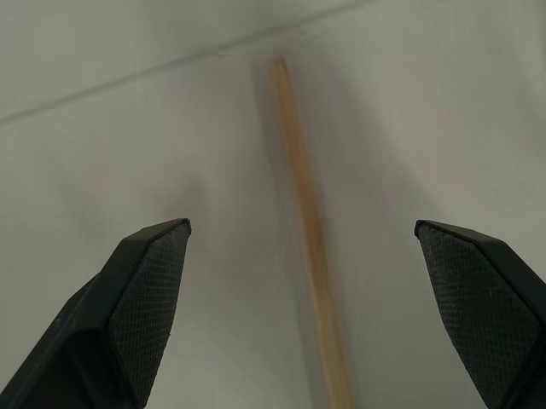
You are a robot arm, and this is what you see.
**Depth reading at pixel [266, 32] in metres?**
0.140 m from the camera.

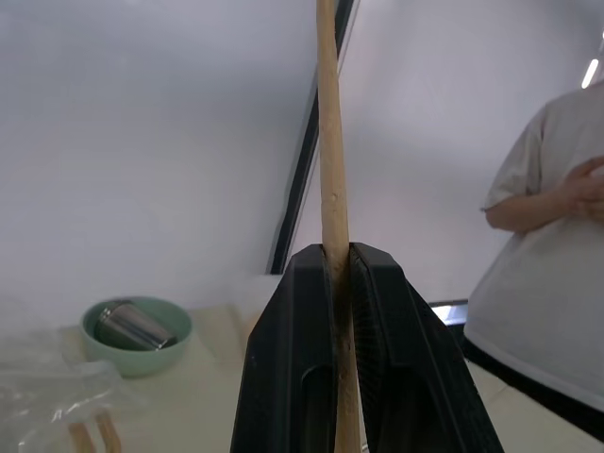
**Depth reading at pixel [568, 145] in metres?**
0.840 m from the camera.

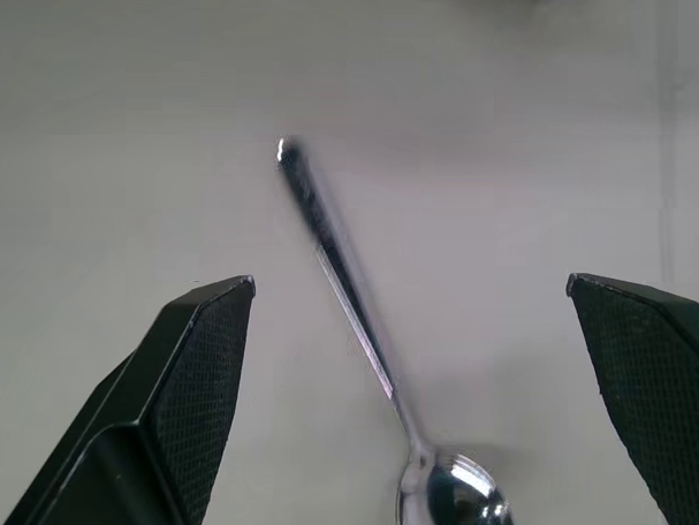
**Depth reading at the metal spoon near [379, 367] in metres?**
0.165 m from the camera.

